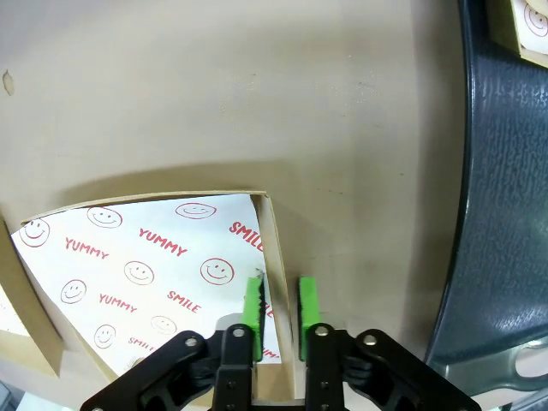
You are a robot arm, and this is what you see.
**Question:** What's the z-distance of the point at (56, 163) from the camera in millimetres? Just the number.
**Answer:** 140

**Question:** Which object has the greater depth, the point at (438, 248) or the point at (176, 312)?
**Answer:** point at (176, 312)

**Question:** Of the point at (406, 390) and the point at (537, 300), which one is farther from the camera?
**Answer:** point at (537, 300)

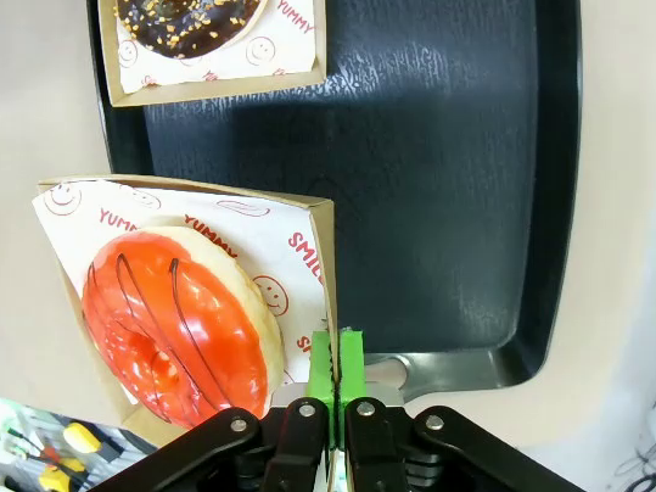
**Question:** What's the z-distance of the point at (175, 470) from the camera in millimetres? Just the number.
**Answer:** 80

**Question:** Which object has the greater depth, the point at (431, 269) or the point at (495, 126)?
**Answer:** point at (431, 269)

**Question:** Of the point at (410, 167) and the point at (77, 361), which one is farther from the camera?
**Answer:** point at (77, 361)

